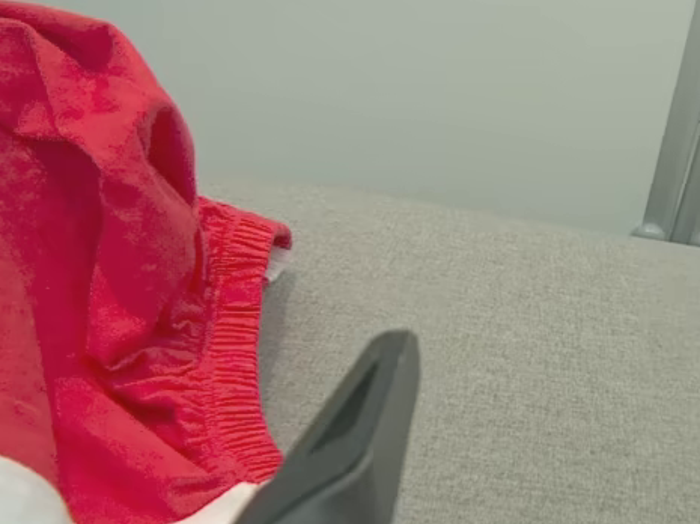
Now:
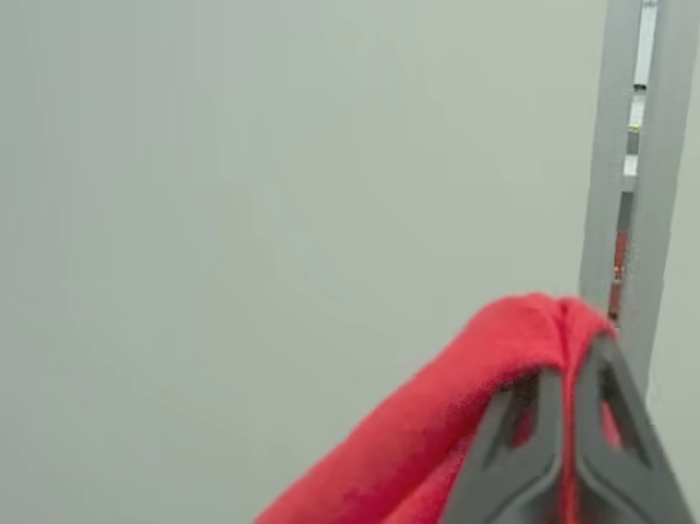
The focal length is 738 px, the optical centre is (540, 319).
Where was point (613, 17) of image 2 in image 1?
out of view
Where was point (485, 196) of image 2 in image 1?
out of view
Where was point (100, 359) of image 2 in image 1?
out of view
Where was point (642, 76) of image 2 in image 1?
out of view
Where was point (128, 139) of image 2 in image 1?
out of view
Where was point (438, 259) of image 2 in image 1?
out of view
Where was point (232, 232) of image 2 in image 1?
out of view
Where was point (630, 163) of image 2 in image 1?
out of view
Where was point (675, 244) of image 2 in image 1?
out of view
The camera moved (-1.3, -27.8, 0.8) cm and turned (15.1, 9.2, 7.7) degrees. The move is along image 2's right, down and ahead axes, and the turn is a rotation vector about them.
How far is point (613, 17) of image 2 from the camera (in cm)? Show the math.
In image 1: out of view, so can't triangulate
Estimated depth ≈ 60.6 cm
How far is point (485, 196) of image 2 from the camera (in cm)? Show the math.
In image 1: out of view, so can't triangulate
Estimated depth ≈ 62.7 cm
